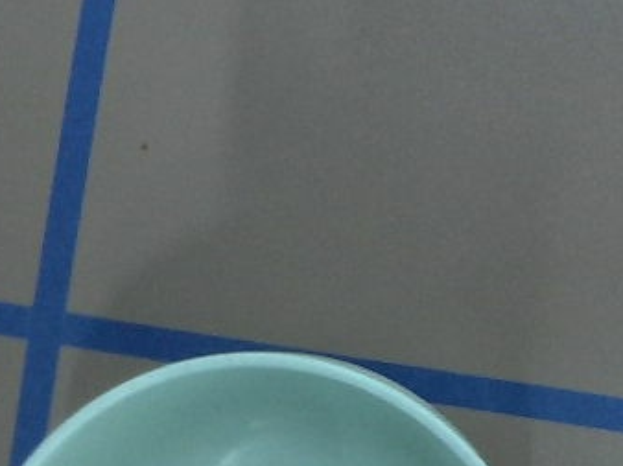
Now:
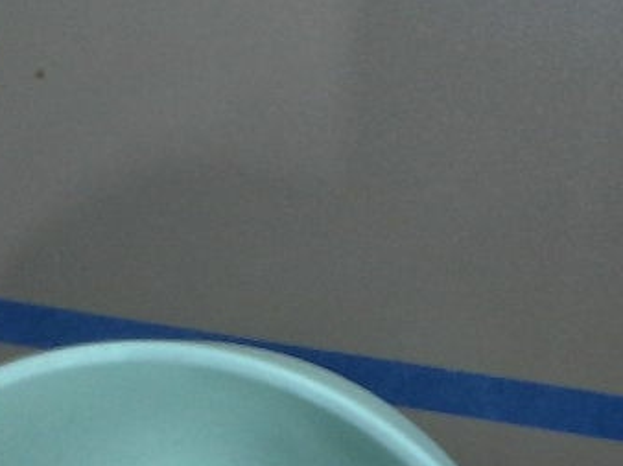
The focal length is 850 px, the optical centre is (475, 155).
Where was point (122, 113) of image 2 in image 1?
[208, 177]
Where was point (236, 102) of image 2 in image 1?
[296, 170]
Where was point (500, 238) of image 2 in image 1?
[496, 274]
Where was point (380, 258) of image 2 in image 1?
[405, 289]
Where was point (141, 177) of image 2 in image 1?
[222, 227]
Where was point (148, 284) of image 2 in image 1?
[227, 309]
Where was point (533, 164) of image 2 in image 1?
[521, 219]
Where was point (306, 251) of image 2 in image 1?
[349, 283]
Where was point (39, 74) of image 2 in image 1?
[143, 147]
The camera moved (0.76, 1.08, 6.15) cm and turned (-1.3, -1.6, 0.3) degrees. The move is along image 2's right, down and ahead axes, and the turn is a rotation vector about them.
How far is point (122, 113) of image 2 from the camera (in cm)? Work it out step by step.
In image 1: (208, 177)
Lens distortion: small
Without the rotation = (208, 177) rotated by (1.3, 1.6, -0.3) degrees = (234, 159)
Shift in x = 234 - 122 = 112 px
Pixels from centre = 234 - 475 = -241 px
Depth = (focal length * move right - pixels from centre * move ahead) / shift = (850 * 0.76 - (-241) * 6.15) / 112 = (646 - (-1482.15)) / 112 = 2128.15 / 112 = 19.0 cm
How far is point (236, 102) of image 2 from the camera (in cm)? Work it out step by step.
In image 1: (296, 170)
Lens distortion: small
Without the rotation = (296, 170) rotated by (1.3, 1.6, -0.3) degrees = (321, 152)
Shift in x = 321 - 236 = 85 px
Pixels from centre = 321 - 475 = -154 px
Depth = (focal length * move right - pixels from centre * move ahead) / shift = (850 * 0.76 - (-154) * 6.15) / 85 = (646 - (-947.1)) / 85 = 1593.1 / 85 = 18.7 cm
